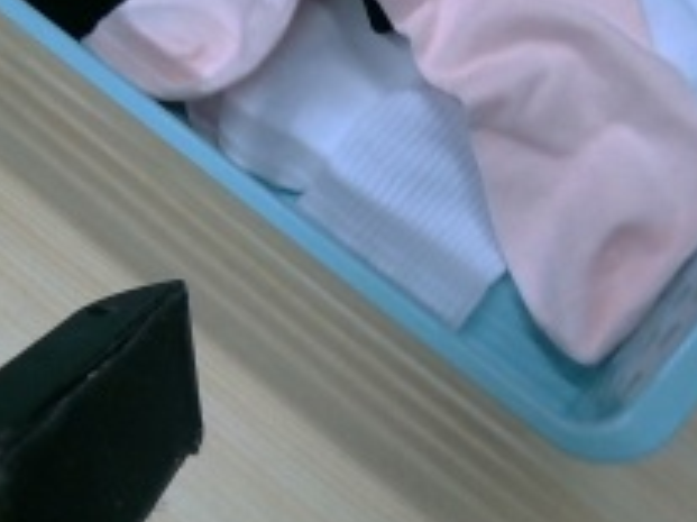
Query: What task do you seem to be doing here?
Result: Handling or sorting socks
Query: what's the real distance the pink sock located at column 567, row 126 to the white ribbed sock located at column 382, row 176
I need it in centimetres. Digits only.
Result: 6.3
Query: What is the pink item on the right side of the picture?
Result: A pale pink sock
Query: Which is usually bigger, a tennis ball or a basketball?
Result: A basketball is bigger than a tennis ball.
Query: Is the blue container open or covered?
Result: The blue container is open at the top.
